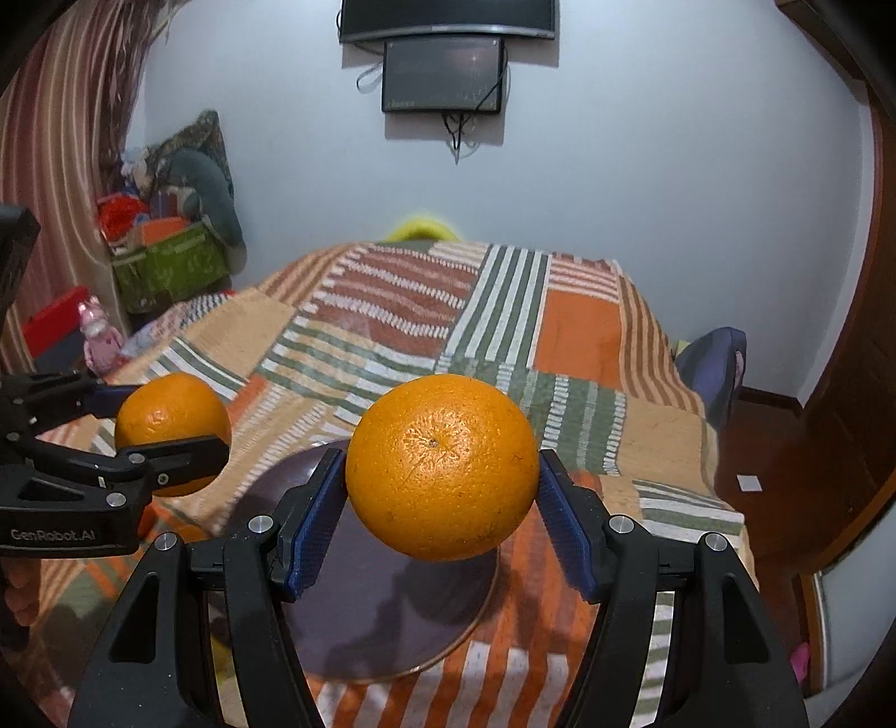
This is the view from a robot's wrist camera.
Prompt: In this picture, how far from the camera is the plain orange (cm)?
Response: Looks like 9.2 centimetres.

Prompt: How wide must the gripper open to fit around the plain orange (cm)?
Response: Probably around 6.0 centimetres.

